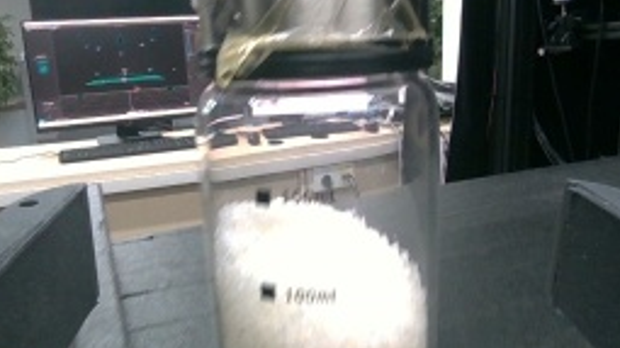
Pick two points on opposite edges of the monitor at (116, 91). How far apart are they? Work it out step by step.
Physical size ≈ 34.0 cm
Edge pixels: (113, 18), (118, 132)
Apparent size = sqrt((118 - 113)^2 + (132 - 18)^2) = 114 px
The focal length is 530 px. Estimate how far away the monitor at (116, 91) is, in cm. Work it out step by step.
Depth = focal length * physical size / apparent size = 530 * 34.0 / 114 = 158.1 cm
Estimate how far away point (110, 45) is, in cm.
156.5
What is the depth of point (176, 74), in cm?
162.7
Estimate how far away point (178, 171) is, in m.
1.321
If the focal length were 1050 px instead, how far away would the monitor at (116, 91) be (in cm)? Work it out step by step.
Depth = focal length * physical size / apparent size = 1050 * 34.0 / 114 = 313.2 cm
